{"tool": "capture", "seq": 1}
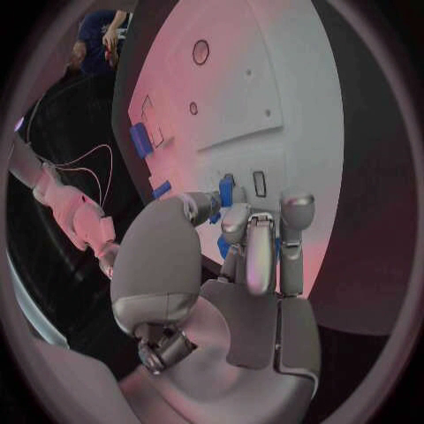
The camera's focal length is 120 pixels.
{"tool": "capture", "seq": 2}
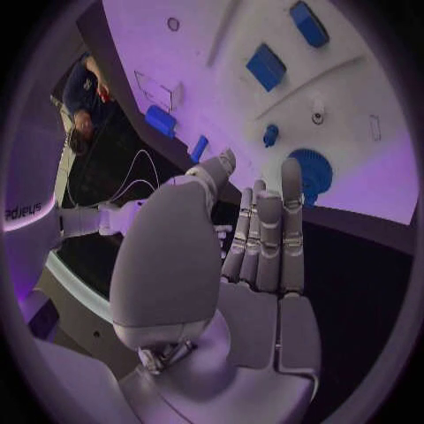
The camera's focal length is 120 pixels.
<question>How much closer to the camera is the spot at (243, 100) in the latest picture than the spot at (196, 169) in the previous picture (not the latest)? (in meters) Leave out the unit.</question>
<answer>0.074</answer>
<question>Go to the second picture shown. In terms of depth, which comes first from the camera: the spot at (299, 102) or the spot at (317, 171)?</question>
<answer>spot at (299, 102)</answer>
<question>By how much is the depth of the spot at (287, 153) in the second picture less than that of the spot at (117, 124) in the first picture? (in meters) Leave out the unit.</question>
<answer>0.209</answer>
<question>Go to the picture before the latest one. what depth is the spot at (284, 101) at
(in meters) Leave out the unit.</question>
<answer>0.069</answer>
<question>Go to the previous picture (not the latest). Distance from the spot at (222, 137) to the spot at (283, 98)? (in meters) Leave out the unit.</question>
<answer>0.066</answer>
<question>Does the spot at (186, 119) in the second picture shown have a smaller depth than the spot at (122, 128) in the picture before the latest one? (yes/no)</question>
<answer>yes</answer>
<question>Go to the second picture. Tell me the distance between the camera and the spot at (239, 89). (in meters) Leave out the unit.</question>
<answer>0.088</answer>
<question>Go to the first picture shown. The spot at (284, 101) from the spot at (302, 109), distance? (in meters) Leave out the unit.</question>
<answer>0.015</answer>
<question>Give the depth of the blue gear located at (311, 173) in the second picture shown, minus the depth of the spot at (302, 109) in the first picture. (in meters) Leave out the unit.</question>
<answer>0.040</answer>
